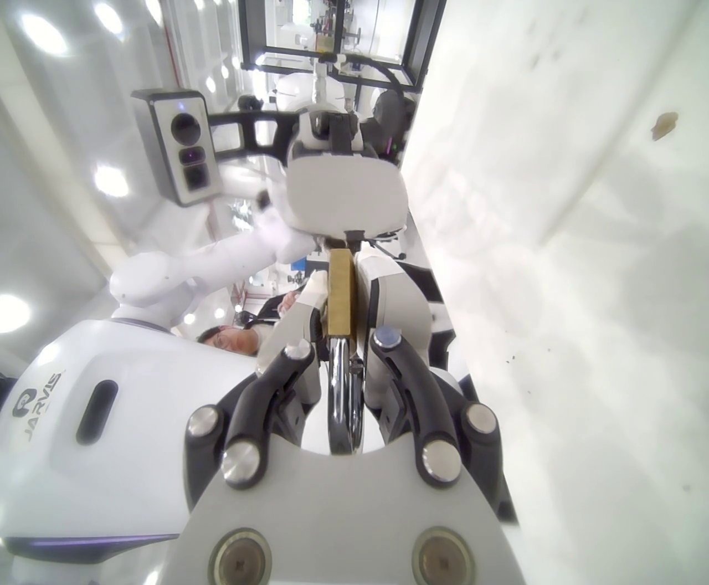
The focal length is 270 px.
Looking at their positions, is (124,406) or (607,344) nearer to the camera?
(607,344)

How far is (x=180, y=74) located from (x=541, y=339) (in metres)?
5.35

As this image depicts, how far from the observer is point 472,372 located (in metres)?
0.28

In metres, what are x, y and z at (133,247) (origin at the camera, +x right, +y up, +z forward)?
(-3.057, 0.473, 3.690)

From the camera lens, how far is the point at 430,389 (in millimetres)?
70

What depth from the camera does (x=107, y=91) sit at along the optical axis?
292.7 cm

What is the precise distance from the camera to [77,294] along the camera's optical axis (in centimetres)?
325.0

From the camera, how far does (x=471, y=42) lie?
301mm

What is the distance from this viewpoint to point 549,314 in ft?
0.63

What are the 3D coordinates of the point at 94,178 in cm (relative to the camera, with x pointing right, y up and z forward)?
(-308.6, 125.3, 306.5)

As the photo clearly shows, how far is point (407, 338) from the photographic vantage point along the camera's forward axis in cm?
9.0

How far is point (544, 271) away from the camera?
0.20 metres

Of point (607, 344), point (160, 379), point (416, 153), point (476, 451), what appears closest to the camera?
point (476, 451)

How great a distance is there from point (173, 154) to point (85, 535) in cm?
38.2

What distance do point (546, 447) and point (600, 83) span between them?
249 millimetres

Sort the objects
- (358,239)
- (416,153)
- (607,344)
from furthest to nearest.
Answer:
(416,153) → (607,344) → (358,239)

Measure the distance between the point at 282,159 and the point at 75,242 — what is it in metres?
4.49

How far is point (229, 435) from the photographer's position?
60 millimetres

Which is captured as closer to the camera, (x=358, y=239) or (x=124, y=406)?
(x=358, y=239)

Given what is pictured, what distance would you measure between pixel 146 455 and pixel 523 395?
375 mm

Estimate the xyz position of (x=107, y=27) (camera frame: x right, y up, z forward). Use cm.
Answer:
(-274.2, 288.6, 266.1)

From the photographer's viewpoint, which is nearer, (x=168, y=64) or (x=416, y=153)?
(x=416, y=153)

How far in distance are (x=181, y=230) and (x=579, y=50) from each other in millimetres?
4711
